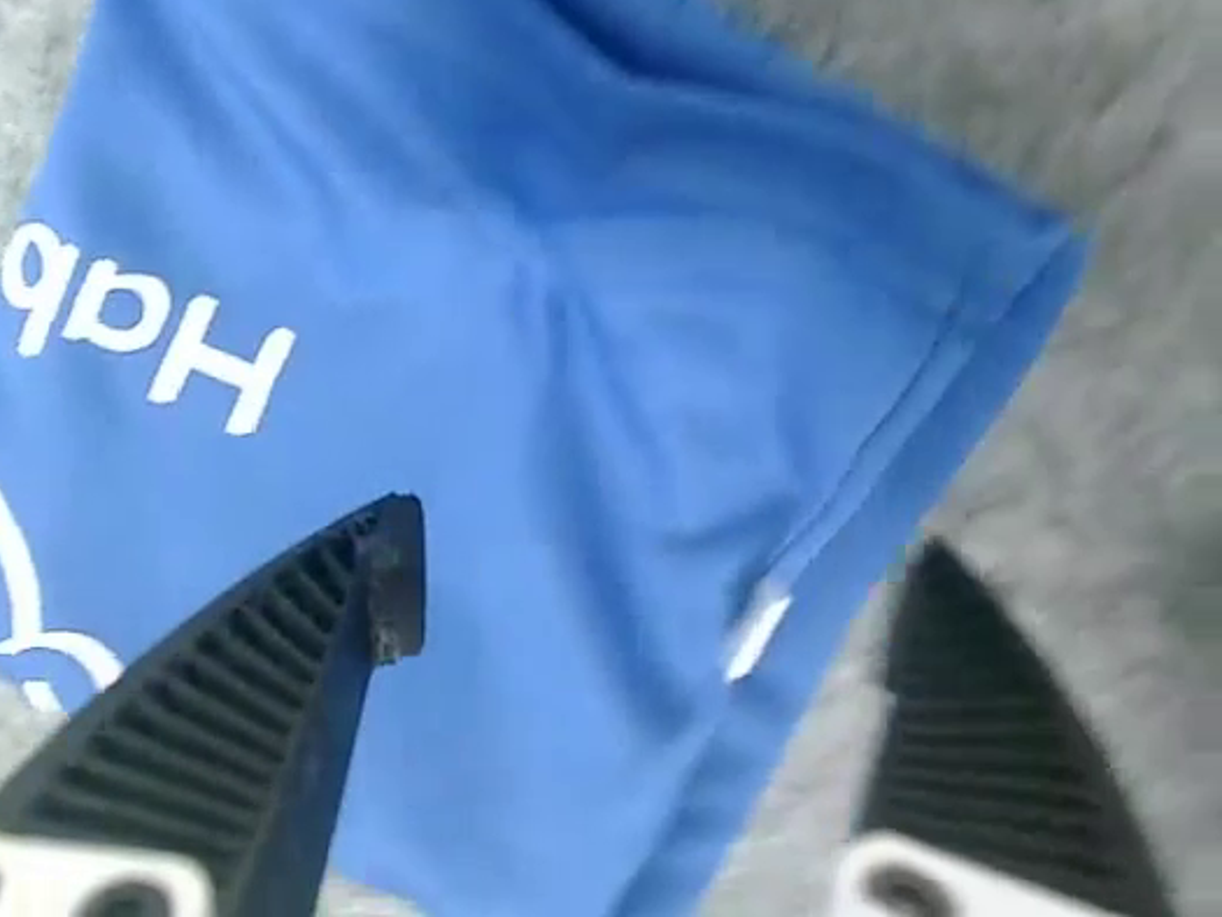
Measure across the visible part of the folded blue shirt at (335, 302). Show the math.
Physical size ≈ 16.1 cm
Edges: (49, 142), (862, 599)
Size in the image = sqrt((862 - 49)^2 + (599 - 142)^2) = 933 px
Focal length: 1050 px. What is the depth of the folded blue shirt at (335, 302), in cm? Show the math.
Depth = focal length * physical size / size in the image = 1050 * 16.1 / 933 = 18.1 cm
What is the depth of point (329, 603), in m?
0.110
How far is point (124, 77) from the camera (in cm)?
17.5
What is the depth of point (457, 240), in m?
0.174
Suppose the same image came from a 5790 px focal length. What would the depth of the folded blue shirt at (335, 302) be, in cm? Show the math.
Depth = focal length * physical size / size in the image = 5790 * 16.1 / 933 = 99.9 cm
